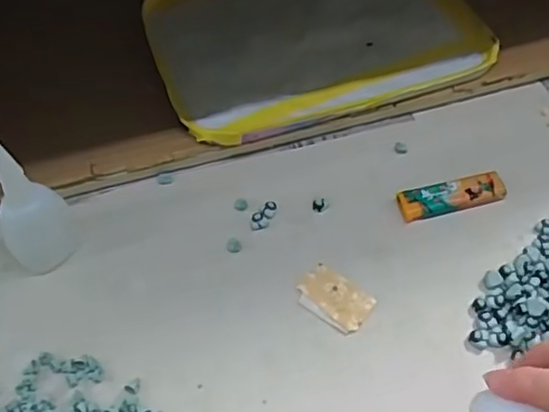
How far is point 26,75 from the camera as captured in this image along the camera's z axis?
21.70 inches

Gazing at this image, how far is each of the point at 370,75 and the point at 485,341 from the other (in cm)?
23.9

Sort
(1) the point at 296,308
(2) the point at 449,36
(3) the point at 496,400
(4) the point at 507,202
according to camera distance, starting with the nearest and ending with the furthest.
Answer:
(3) the point at 496,400 → (1) the point at 296,308 → (4) the point at 507,202 → (2) the point at 449,36

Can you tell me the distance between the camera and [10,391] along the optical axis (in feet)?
1.27

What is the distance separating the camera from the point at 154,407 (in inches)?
14.95

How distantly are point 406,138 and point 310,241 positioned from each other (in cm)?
12.6

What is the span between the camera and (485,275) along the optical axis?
427mm

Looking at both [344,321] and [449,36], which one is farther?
[449,36]

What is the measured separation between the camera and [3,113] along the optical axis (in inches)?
20.99

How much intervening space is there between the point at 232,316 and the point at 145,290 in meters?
0.06

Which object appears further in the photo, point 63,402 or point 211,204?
point 211,204

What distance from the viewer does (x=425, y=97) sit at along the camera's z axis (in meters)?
0.51

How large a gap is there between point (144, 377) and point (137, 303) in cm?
5.3

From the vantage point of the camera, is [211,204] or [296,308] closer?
[296,308]

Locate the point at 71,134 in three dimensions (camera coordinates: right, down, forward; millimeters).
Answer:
(-185, -65, 578)

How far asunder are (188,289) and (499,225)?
225 millimetres

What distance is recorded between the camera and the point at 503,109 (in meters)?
0.52

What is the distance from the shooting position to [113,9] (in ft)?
1.95

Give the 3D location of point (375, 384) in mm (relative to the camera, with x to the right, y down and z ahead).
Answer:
(62, 110, 389)

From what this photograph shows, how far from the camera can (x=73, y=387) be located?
1.273ft

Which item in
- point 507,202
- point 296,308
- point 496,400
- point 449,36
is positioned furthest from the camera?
point 449,36

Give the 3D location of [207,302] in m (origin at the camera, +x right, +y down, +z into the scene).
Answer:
(-0.045, 0.065, 0.427)

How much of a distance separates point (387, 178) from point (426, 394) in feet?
0.55
